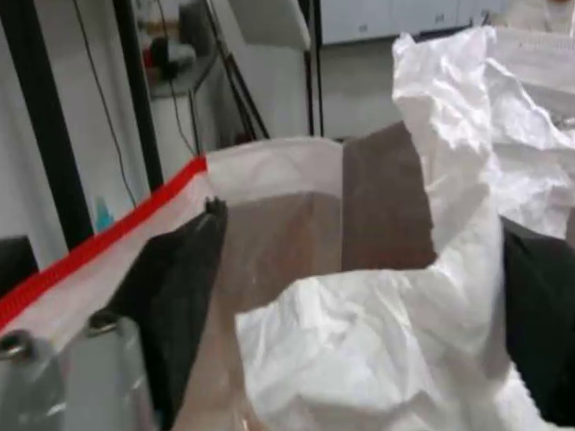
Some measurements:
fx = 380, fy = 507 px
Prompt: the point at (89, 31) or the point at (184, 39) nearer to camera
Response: the point at (89, 31)

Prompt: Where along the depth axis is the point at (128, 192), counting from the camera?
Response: 123.1 cm

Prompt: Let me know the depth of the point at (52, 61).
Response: 91.2 cm

